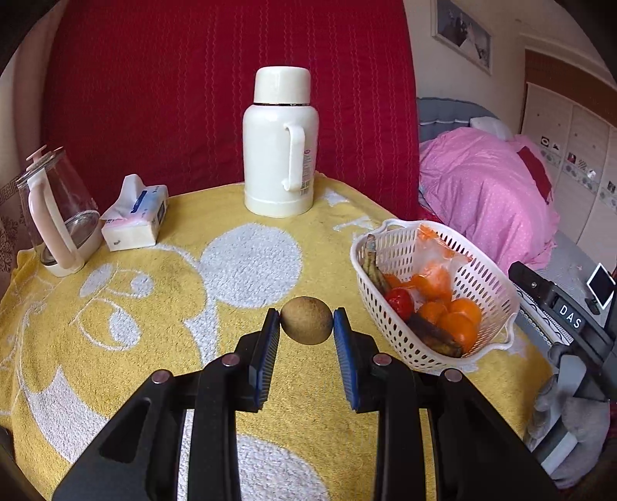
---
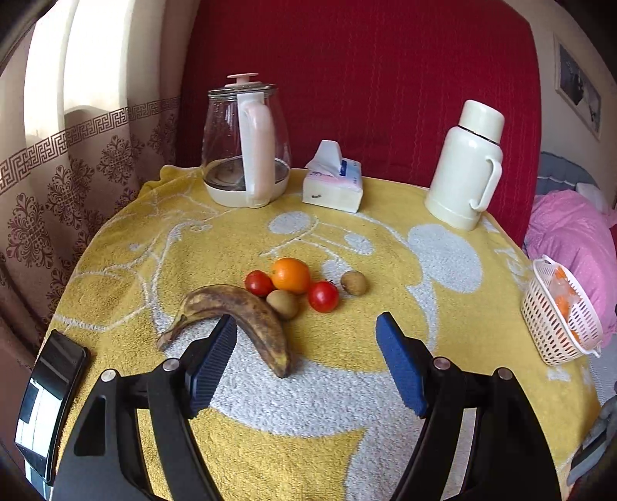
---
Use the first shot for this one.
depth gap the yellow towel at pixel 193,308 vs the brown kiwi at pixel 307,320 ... 5 inches.
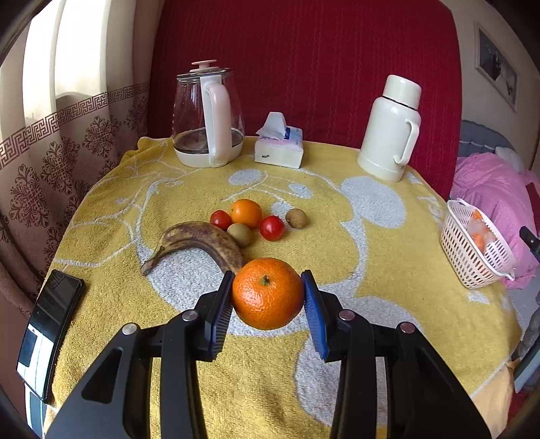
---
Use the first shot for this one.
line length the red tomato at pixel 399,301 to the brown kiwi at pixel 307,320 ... 4 inches.
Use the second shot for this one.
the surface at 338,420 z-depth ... 6 inches.
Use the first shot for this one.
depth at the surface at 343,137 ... 35 inches.
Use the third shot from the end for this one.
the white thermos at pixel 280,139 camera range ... 12 inches.
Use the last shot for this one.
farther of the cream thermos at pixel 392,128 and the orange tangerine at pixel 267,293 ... The cream thermos.
